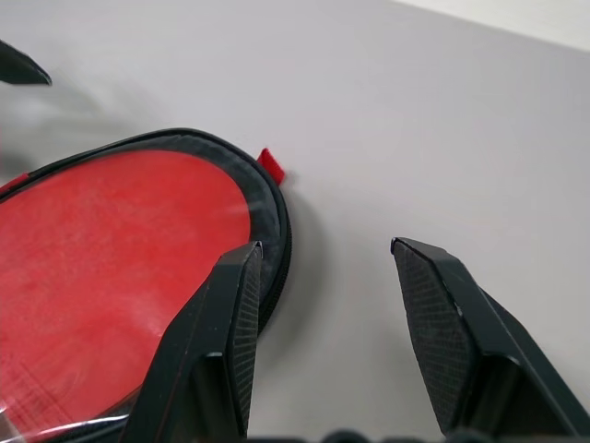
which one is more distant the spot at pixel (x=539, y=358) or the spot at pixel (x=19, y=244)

The spot at pixel (x=19, y=244) is further.

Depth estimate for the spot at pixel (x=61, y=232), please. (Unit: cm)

Estimated at 19.2 centimetres.

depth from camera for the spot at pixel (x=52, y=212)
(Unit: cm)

Approximately 20.1 centimetres.

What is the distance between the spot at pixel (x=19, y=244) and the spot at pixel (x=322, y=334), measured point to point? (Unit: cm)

approx 16.3 centimetres

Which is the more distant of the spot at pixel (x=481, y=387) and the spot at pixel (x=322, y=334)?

The spot at pixel (x=322, y=334) is further.

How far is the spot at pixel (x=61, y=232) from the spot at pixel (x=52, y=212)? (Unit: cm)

Roughly 1.8 centimetres in a straight line.

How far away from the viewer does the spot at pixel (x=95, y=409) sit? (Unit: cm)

Approximately 13.8 centimetres.

